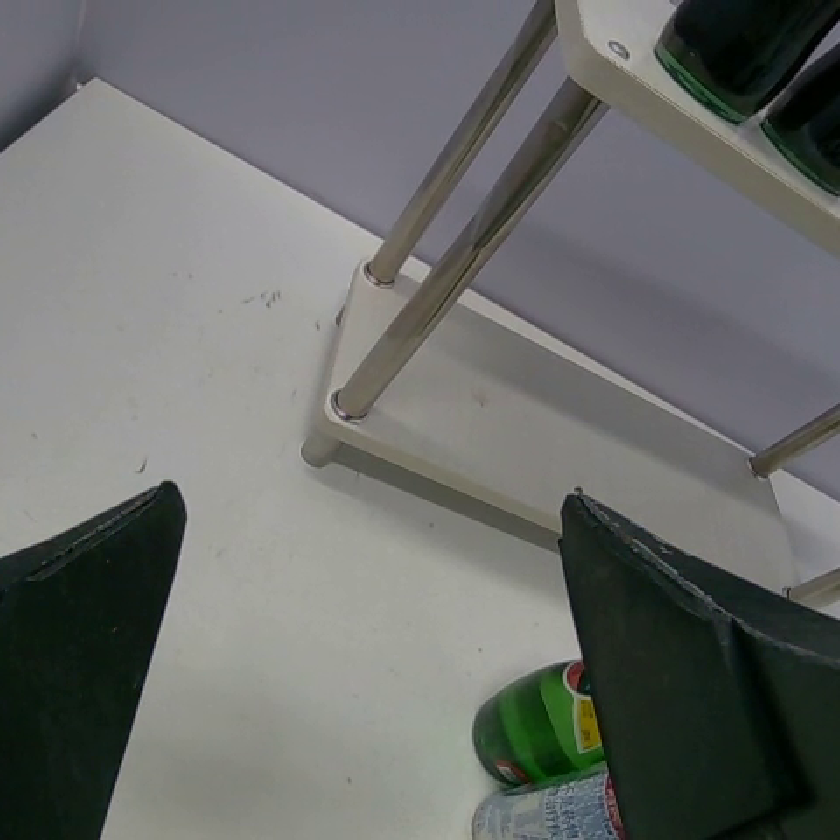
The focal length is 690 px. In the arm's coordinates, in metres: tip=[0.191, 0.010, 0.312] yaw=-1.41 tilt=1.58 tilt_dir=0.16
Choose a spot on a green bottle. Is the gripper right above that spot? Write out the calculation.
Green bottle: at (539, 721)
Where the gripper would land: (106, 785)
Gap right in the image ≈ 0.233 m
Gap up in the image ≈ 0.049 m
Image right, in the arm's axes = (cos(yaw), sin(yaw)) = (cos(-1.41), sin(-1.41)) = (0.160, -0.987)
Image up, in the arm's axes = (-sin(yaw), cos(yaw)) = (0.987, 0.160)
Move = gap right × image right + gap up × image up = 0.233 × (0.160, -0.987) + 0.049 × (0.987, 0.160) = (0.086, -0.222) m
Goal = tip + move = (0.191, 0.010) + (0.086, -0.222) = (0.277, -0.212) m
Length of the move = √(0.086² + (-0.222)²) = 0.238 m
Lined up (within 0.02 m)? 0.238 ≥ 0.02, so no
